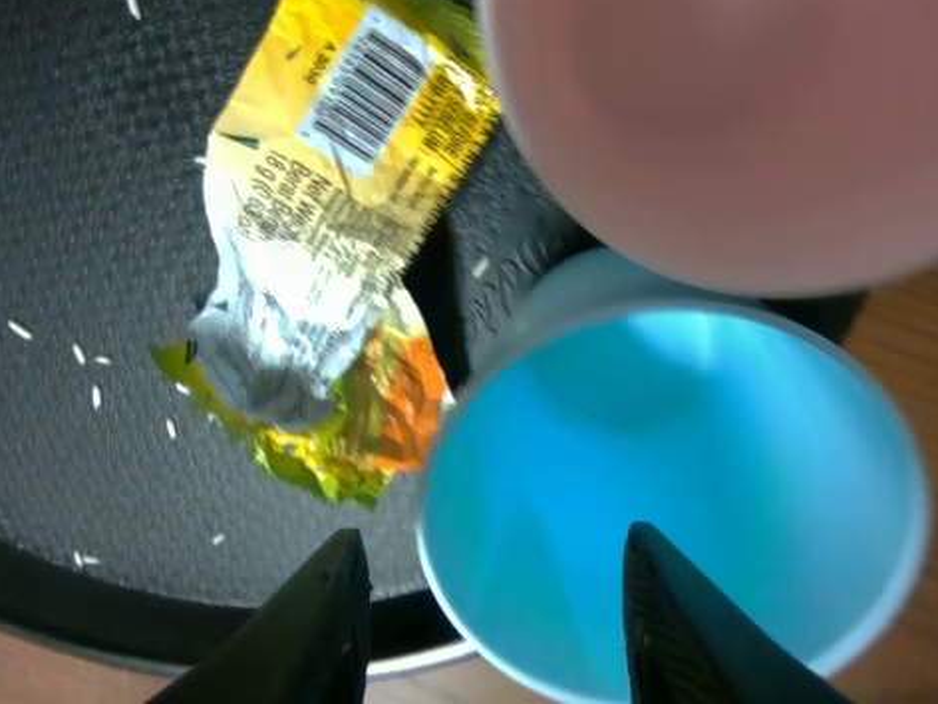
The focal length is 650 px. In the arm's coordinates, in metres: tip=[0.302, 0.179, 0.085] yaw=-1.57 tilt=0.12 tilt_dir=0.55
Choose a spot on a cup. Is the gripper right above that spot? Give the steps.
Cup: pixel (662, 408)
Going straight down, the gripper lands at: (506, 460)
Error right in the image ≈ 0.041 m
Error up in the image ≈ -0.010 m, after correcting for the viewing angle (in raw pixels, the point is above the landing spot)
Image right, in the arm's axes = (cos(yaw), sin(yaw)) = (cos(-1.57), sin(-1.57)) = (0.001, -1.000)
Image up, in the arm's axes = (-sin(yaw), cos(yaw)) = (1.000, 0.001)
Move = error right × image right + error up × image up = 0.041 × (0.001, -1.000) + (-0.010) × (1.000, 0.001) = (-0.010, -0.041) m
New position = tip + move = (0.302, 0.179) + (-0.010, -0.041) = (0.292, 0.138) m
Length of the move = √((-0.010)² + (-0.041)²) = 0.042 m
Lined up (within 0.02 m)? 0.042 ≥ 0.02, so no
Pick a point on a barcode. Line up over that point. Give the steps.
Barcode: pixel (374, 84)
Going straight down, the gripper lands at: (506, 460)
Error right in the image ≈ -0.031 m
Error up in the image ≈ 0.072 m
Image right, in the arm's axes = (cos(yaw), sin(yaw)) = (cos(-1.57), sin(-1.57)) = (0.001, -1.000)
Image up, in the arm's axes = (-sin(yaw), cos(yaw)) = (1.000, 0.001)
Move = error right × image right + error up × image up = -0.031 × (0.001, -1.000) + 0.072 × (1.000, 0.001) = (0.072, 0.031) m
New position = tip + move = (0.302, 0.179) + (0.072, 0.031) = (0.374, 0.210) m
Length of the move = √(0.072² + 0.031²) = 0.078 m
Already lined up (within 0.02 m)? 0.078 ≥ 0.02, so no
